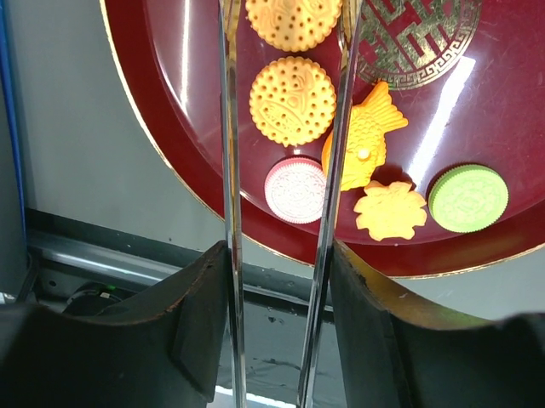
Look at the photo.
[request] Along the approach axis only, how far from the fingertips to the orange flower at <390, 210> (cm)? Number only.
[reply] 4.8
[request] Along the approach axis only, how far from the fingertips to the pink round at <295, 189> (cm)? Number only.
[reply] 6.3
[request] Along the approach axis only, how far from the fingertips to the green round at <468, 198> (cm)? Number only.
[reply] 5.2
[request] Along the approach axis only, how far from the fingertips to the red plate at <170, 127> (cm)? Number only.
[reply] 8.2
